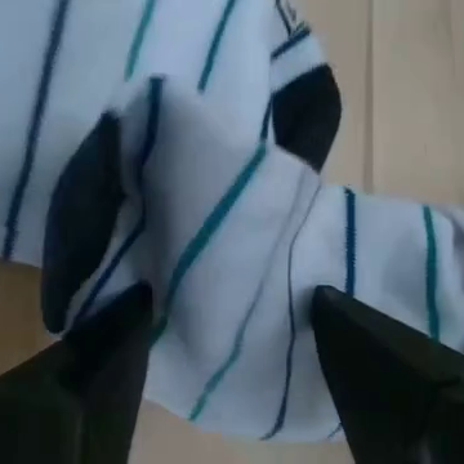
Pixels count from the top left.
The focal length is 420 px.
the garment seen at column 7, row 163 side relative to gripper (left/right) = Left
